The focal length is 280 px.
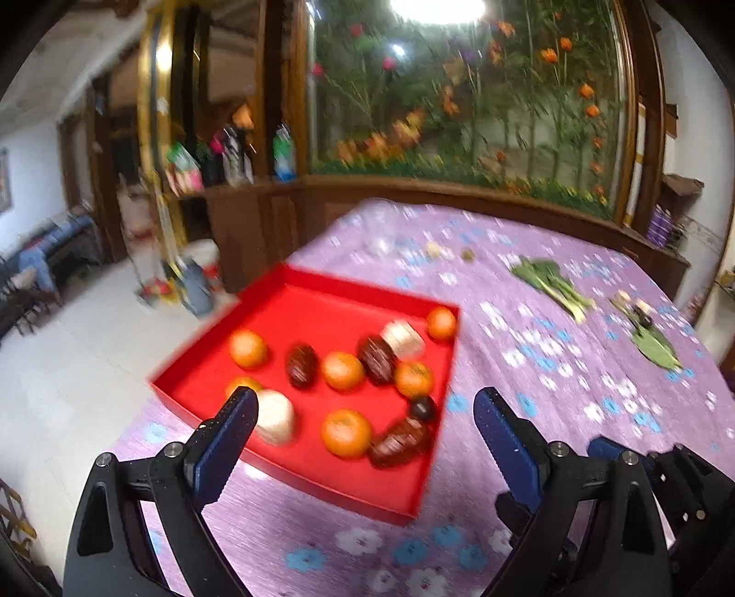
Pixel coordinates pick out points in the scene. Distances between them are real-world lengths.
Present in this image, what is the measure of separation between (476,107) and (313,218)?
106.5 cm

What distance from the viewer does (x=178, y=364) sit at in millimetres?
218

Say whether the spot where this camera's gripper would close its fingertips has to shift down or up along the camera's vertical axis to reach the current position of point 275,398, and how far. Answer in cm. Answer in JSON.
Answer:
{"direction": "down", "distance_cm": 3.2}

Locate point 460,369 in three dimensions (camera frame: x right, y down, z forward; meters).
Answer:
(0.095, 0.061, 0.271)

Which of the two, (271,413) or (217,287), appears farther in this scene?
(217,287)

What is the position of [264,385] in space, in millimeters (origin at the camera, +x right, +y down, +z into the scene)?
(-93, 70, 241)

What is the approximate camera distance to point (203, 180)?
1.351 meters

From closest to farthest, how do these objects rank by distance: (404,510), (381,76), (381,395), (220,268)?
1. (404,510)
2. (381,395)
3. (381,76)
4. (220,268)

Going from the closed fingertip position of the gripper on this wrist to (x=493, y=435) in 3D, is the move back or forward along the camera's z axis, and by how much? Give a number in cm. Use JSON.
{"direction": "back", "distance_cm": 4.2}

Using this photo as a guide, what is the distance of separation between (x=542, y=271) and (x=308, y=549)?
0.491 meters

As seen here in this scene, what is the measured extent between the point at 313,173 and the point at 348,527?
5.171 feet

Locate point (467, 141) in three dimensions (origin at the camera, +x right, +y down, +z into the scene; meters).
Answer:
(0.501, -0.833, 1.159)

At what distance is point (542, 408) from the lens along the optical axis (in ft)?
0.724

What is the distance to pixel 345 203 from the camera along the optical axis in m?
1.412

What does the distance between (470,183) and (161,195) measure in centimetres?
197.3

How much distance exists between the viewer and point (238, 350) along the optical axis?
24.4 centimetres

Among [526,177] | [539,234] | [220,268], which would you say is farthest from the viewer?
[220,268]

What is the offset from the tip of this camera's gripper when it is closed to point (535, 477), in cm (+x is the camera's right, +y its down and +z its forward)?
(4.7, 1.1, -7.3)

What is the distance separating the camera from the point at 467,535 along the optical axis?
0.445 ft

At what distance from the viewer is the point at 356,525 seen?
148 mm

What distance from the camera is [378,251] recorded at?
0.478 meters

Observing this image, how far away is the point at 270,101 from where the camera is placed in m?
1.219

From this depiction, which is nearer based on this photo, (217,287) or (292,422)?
(292,422)

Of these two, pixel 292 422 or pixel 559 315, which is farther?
pixel 559 315

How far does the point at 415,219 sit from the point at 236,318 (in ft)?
1.678

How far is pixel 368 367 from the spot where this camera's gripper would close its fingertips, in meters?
0.117

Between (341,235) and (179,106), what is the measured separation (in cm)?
192.6
